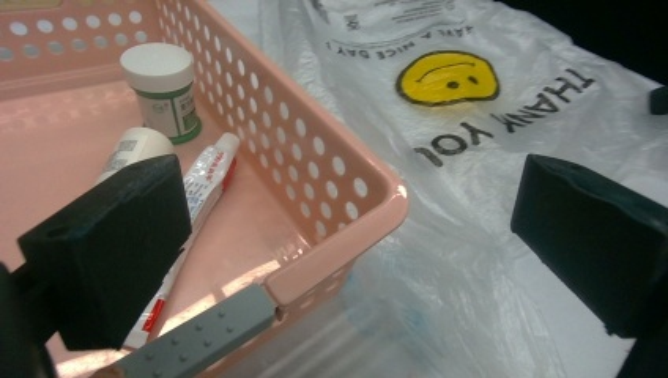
Q: Give me the range from the camera to point column 555, row 191.
A: 72 millimetres
Q: If you stretched a string from point column 369, row 163 straight to the tube near column 207, row 183, how long would it be?
A: 106 millimetres
Q: Taking depth into account, what's the distance between point column 530, row 84 and point column 243, row 326?
A: 409 millimetres
Q: How far away does the tube near column 207, row 183 sit from the point where this was shot?
A: 198 millimetres
Q: What's the depth to point column 624, row 81?
A: 382 millimetres
Q: How far does point column 369, row 163 lie from the point of view of this shot?
A: 138 millimetres
